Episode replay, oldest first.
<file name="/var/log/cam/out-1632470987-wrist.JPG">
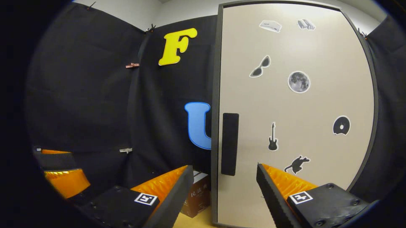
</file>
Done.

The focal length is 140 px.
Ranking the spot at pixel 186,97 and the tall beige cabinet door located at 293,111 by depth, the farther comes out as the spot at pixel 186,97.
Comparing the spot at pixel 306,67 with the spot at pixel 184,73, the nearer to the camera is the spot at pixel 306,67.
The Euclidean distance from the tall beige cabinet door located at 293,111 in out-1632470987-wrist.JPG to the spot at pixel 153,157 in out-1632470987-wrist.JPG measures 784 millimeters.
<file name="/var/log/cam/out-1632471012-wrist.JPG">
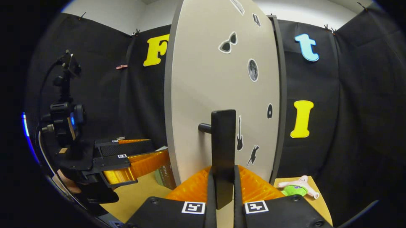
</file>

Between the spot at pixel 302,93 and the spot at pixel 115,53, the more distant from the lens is the spot at pixel 115,53.
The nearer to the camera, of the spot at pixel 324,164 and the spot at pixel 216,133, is the spot at pixel 216,133.
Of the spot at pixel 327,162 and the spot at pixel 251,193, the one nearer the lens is the spot at pixel 251,193.
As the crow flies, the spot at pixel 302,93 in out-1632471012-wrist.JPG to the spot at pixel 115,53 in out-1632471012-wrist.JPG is 1201 millimeters.
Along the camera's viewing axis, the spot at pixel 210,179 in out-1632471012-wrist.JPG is 103 millimeters out.
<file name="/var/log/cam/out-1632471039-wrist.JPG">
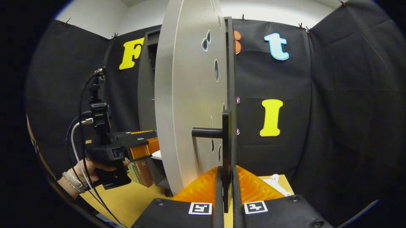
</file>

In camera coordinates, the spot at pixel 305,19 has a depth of 388 millimeters.
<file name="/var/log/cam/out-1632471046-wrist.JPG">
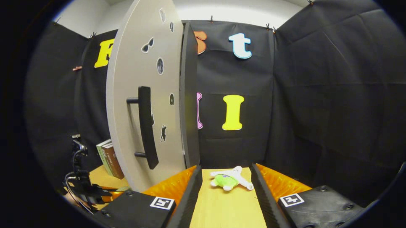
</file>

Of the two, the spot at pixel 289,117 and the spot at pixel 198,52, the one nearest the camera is the spot at pixel 289,117.
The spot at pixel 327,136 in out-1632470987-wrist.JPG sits 174 millimeters from the camera.
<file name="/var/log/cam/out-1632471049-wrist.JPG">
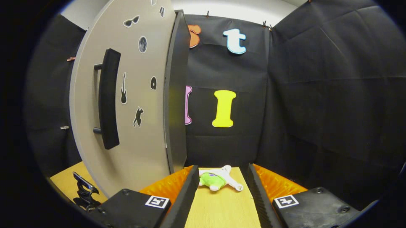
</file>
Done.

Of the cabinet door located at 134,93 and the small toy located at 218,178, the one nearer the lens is the cabinet door.
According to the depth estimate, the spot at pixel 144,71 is 172 millimeters from the camera.
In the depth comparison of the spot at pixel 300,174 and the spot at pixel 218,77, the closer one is the spot at pixel 300,174.
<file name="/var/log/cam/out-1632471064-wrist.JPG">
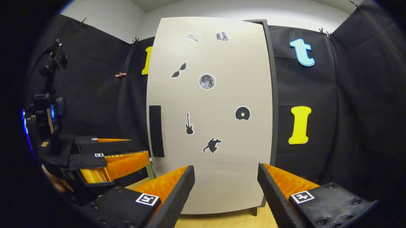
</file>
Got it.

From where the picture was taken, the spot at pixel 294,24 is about 405 millimeters away.
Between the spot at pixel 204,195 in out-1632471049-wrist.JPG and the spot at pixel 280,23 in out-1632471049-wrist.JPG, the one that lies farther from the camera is the spot at pixel 280,23 in out-1632471049-wrist.JPG.
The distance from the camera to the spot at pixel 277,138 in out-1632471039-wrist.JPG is 485 millimeters.
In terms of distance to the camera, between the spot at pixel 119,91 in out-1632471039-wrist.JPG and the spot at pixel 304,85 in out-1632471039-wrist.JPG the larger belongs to the spot at pixel 119,91 in out-1632471039-wrist.JPG.
